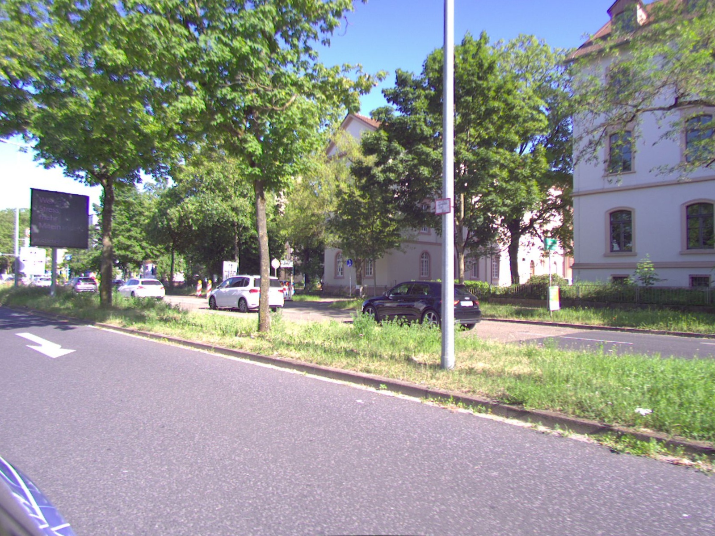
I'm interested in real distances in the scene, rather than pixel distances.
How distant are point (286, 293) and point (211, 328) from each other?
860 cm

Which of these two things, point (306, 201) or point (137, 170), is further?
point (306, 201)

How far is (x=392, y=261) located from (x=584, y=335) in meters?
23.8

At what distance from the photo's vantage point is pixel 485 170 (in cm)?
1800

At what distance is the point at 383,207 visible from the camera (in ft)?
76.0

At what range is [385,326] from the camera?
26.9 feet

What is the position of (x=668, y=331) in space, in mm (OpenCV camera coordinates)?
(9347, 1855, 12994)

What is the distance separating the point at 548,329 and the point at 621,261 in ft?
38.4

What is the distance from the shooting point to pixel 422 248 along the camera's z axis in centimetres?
3801

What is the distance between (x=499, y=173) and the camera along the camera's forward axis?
887 inches

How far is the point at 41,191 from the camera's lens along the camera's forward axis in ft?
72.8

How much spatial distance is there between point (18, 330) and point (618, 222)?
25952 millimetres

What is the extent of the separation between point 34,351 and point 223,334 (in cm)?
363

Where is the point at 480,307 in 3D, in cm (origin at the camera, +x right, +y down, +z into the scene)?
(332, 105, 1189)

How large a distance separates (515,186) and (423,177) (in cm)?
428

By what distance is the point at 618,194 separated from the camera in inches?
911

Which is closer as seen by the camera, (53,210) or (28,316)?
(28,316)

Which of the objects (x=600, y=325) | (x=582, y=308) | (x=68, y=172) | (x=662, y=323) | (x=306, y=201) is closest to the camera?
(x=662, y=323)

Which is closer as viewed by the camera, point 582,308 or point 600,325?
point 600,325

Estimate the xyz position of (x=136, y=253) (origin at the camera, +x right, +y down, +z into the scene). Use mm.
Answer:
(-29184, -1913, 60526)

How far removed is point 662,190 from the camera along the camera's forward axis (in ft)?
71.1

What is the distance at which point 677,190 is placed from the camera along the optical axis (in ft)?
69.4

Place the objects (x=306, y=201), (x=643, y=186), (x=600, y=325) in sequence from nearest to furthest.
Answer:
(x=600, y=325) < (x=643, y=186) < (x=306, y=201)
